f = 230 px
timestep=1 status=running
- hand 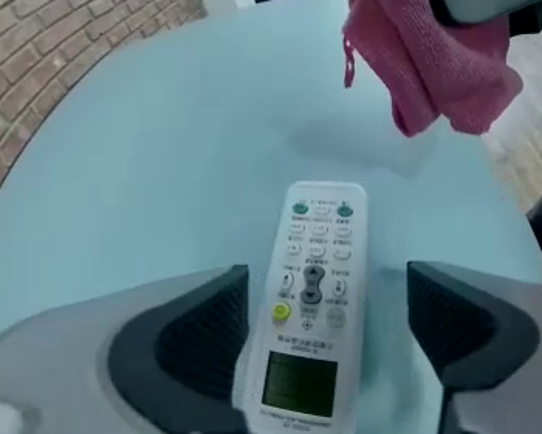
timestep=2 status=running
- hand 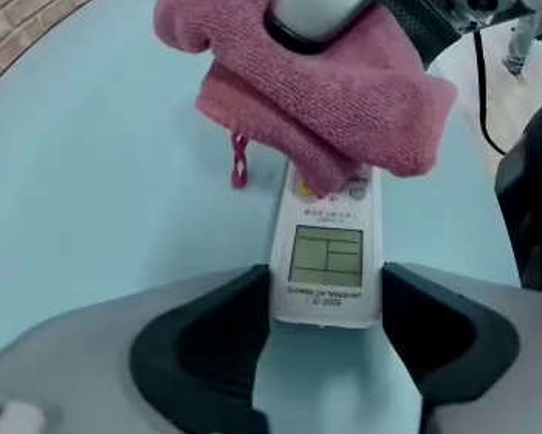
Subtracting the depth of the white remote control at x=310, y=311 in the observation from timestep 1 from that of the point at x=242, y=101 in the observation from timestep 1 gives 11.2 centimetres.
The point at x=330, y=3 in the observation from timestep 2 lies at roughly 5.5 centimetres from the camera.
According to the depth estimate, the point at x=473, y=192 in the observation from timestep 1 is 10.9 centimetres from the camera.
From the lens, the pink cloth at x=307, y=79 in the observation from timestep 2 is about 7.3 centimetres away.
